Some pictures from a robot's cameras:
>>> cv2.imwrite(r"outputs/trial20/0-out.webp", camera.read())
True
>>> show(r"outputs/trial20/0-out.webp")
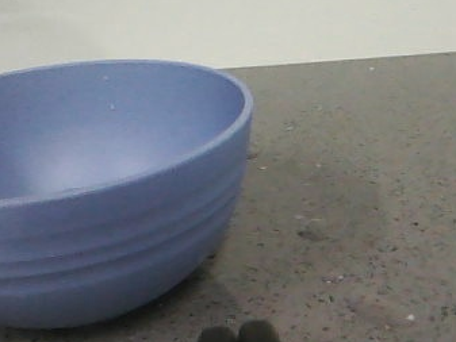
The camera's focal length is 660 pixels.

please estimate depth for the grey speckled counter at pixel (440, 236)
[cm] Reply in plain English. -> I'd estimate 28.7 cm.
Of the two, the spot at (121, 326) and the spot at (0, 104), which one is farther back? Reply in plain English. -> The spot at (0, 104) is more distant.
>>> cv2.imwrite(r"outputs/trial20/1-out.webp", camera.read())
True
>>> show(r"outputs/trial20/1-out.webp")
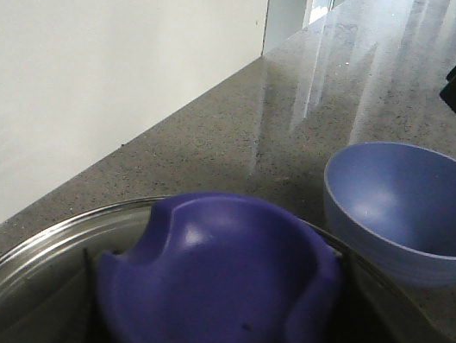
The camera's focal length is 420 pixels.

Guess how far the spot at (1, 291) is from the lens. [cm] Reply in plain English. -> Depth: 15.2 cm.
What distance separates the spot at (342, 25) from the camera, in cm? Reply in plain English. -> The depth is 89.2 cm.
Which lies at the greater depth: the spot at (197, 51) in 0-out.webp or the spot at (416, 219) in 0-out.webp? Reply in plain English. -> I'd go with the spot at (197, 51) in 0-out.webp.
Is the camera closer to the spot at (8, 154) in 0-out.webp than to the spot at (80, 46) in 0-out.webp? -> Yes
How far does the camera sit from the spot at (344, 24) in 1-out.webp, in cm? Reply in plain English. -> That's 89.8 cm.
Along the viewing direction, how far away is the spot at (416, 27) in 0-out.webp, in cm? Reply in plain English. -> I'd estimate 55.7 cm.
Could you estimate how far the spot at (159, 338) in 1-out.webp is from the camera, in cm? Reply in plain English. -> Depth: 9.8 cm.
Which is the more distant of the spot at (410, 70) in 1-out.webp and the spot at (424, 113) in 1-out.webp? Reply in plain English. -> the spot at (410, 70) in 1-out.webp
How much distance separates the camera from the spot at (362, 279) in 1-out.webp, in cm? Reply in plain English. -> It's 9.9 cm away.
